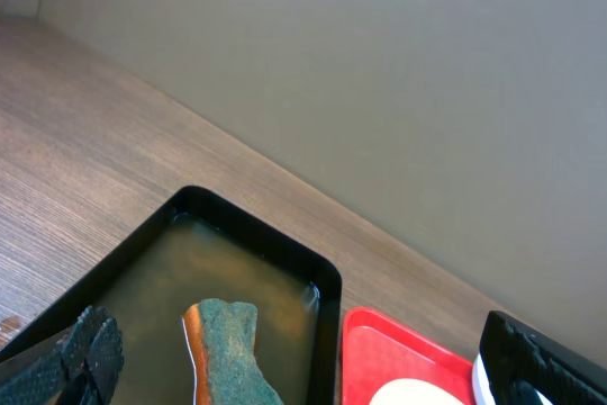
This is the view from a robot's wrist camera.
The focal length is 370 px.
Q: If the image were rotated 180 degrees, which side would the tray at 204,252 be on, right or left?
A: Right
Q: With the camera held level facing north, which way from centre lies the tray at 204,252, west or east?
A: West
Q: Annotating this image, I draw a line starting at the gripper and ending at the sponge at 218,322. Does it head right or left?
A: Left
